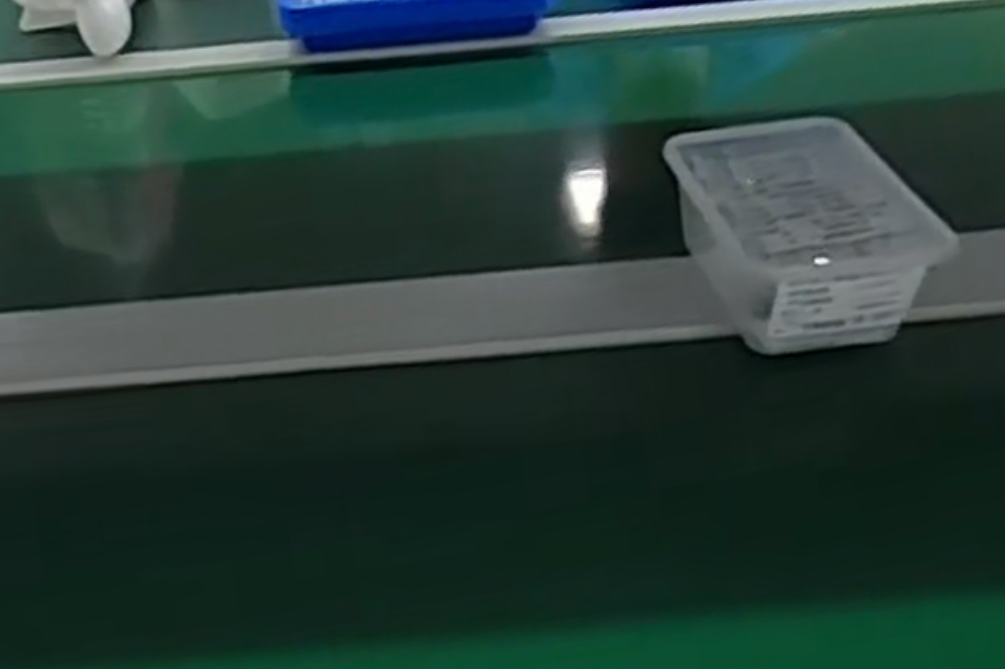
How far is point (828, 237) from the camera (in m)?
0.65
